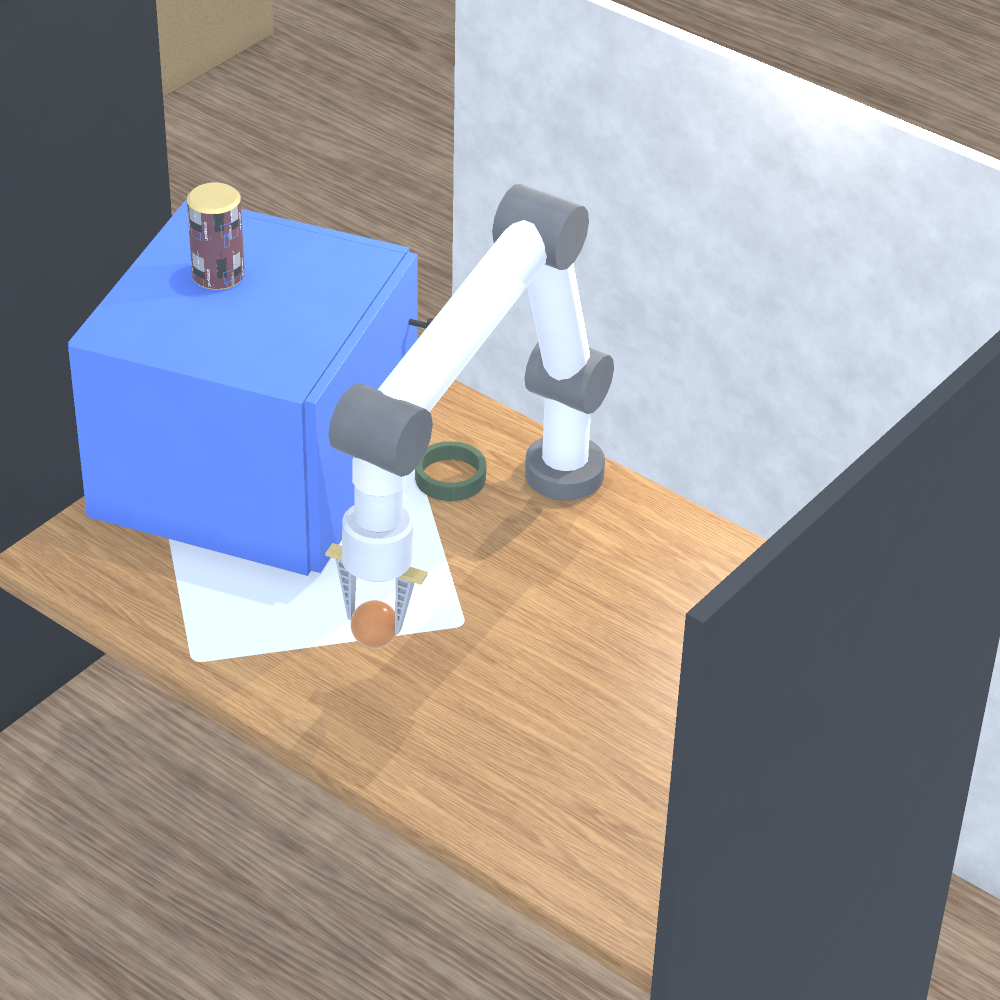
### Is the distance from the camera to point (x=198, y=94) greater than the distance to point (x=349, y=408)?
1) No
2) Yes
2) Yes

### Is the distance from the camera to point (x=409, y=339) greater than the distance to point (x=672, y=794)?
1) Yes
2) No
1) Yes

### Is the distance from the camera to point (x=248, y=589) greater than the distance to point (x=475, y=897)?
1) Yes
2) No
2) No

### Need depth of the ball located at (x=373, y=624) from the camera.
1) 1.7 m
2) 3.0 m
2) 3.0 m

